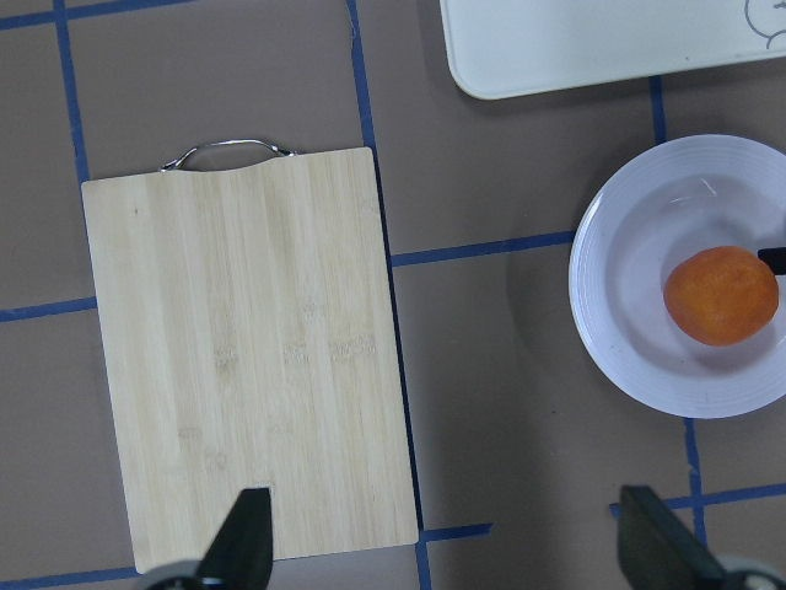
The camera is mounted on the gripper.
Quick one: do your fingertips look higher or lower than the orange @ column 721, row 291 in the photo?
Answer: Lower
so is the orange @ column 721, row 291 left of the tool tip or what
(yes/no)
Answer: No
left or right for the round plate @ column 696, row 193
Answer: Right
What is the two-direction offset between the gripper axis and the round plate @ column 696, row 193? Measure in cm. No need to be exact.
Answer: 23cm to the right, 11cm up
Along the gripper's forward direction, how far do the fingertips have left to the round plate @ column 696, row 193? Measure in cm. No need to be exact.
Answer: 32cm
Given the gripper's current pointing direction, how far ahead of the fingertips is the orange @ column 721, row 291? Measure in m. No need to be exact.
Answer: 0.27m
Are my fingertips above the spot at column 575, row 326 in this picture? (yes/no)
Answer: No
